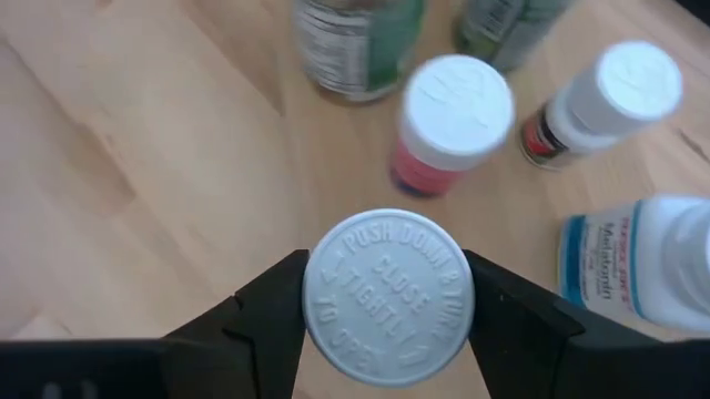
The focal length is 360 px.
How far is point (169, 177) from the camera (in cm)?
24.7
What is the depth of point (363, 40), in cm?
16.3
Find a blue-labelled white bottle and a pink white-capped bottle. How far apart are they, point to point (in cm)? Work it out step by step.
Blue-labelled white bottle: pixel (642, 264), depth ≈ 13.2 cm
Pink white-capped bottle: pixel (450, 125), depth ≈ 12.2 cm
Offset in the image plane ≈ 8.9 cm
Depth offset = 13.2 - 12.2 = 1.0 cm
Straight-line distance = √(offset in the image plane² + depth offset²) = √(8.9² + 1.0²) = 9.0 cm
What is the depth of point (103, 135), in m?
0.254
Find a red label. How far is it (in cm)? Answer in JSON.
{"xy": [538, 137], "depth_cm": 18.5}
